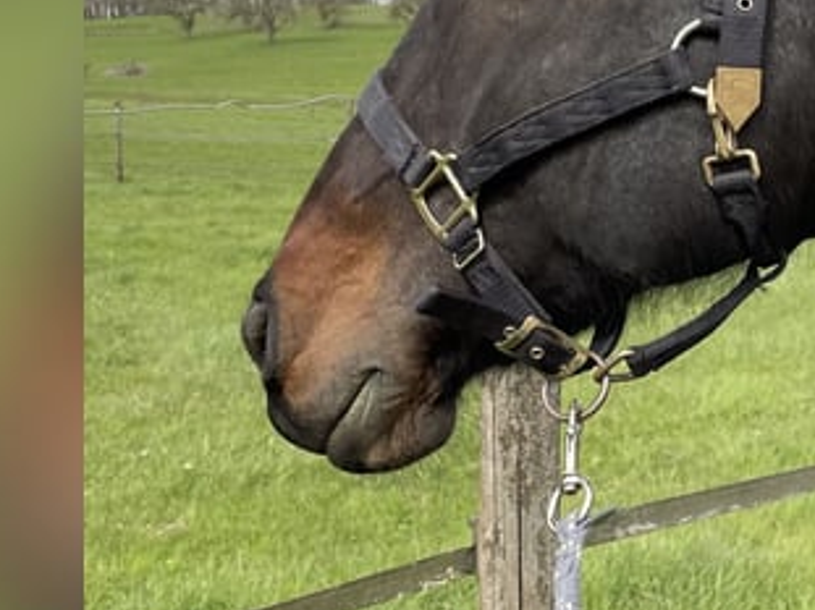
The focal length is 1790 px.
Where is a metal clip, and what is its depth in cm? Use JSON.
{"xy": [569, 477], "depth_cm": 121.8}
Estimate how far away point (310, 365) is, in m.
1.21
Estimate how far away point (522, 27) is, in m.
1.18
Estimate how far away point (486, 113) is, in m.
1.19
